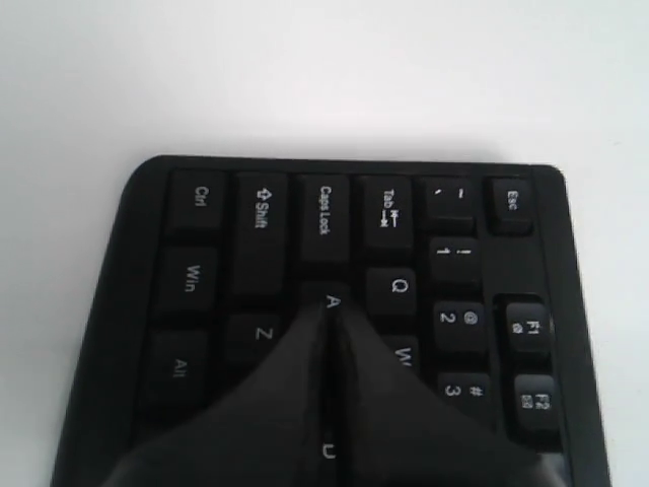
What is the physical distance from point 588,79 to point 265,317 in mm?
156

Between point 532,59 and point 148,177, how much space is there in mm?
152

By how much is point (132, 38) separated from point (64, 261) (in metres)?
0.087

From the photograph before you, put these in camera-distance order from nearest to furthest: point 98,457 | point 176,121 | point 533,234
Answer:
point 98,457 → point 533,234 → point 176,121

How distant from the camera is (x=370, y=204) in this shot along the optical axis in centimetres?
15.0

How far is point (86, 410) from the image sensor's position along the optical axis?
0.132 meters

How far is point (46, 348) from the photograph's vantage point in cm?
14.9

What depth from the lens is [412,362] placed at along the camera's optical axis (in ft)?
0.443

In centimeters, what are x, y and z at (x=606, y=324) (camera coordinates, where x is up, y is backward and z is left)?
(-3.3, -16.4, -9.2)

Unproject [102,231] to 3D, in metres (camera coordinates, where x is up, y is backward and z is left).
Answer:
(-0.003, -0.162, 0.071)

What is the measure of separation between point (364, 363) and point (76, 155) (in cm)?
13.3

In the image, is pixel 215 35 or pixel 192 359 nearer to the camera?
pixel 192 359

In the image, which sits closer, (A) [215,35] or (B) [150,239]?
(B) [150,239]

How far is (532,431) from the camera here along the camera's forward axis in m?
0.131

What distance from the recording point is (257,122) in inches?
7.09

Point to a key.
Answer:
[332, 300]

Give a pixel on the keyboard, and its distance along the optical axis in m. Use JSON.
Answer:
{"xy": [203, 254], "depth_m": 0.143}

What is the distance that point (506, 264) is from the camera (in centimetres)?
14.8

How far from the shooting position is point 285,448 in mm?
56
